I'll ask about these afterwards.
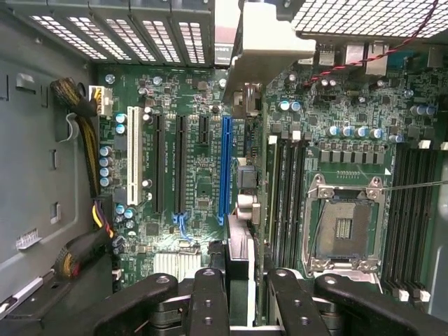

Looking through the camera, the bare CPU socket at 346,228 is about 26.4cm away.
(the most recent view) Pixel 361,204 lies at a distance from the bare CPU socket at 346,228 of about 2.6cm.
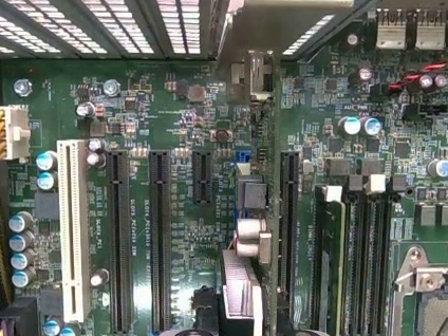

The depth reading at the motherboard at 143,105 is 19.9cm.
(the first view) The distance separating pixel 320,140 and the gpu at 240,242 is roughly 16.3cm.
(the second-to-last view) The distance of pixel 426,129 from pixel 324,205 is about 11.8cm.
